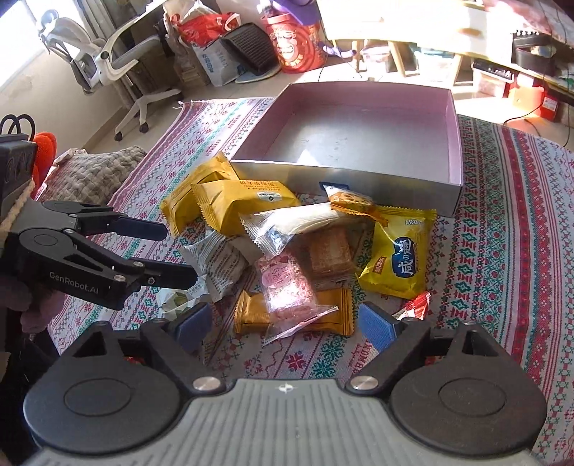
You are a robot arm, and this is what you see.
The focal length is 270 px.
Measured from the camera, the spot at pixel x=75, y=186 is 0.425 m away.
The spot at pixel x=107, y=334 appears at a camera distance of 0.071 m.
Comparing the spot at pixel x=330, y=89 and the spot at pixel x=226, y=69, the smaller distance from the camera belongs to the spot at pixel x=330, y=89.
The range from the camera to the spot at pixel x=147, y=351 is 0.073 m.
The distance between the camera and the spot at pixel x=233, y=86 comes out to 1.314 m.
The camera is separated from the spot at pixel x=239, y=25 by 1.139 m.
